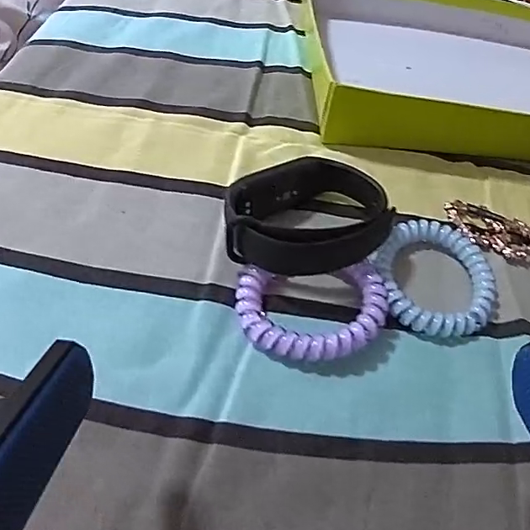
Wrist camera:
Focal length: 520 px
Prompt: How much jaw opening does the black wristband at x=282, y=249 require? Use centimetres. Roughly is fine. Reply in plain English.
Response: Roughly 6 cm.

Prompt: Camera distance of the lime-green box? Use centimetres. Roughly is fine. Reply in plain English.
Response: I'd estimate 32 cm.

